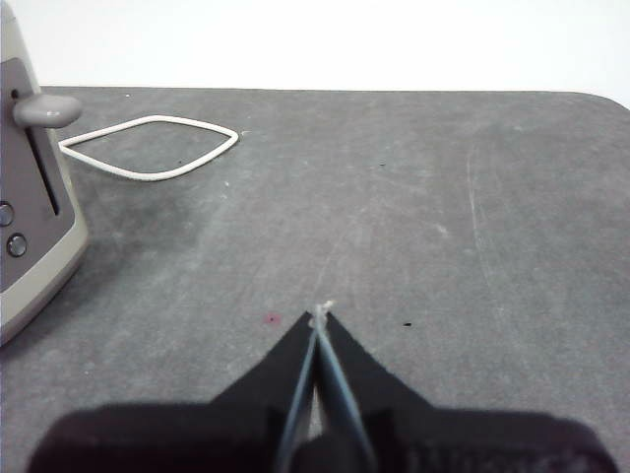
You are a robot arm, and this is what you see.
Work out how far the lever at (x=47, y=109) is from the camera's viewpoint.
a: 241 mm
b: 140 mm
a

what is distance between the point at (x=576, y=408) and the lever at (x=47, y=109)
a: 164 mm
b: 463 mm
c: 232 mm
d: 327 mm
d

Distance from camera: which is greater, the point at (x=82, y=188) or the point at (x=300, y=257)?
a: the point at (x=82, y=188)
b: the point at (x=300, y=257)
a

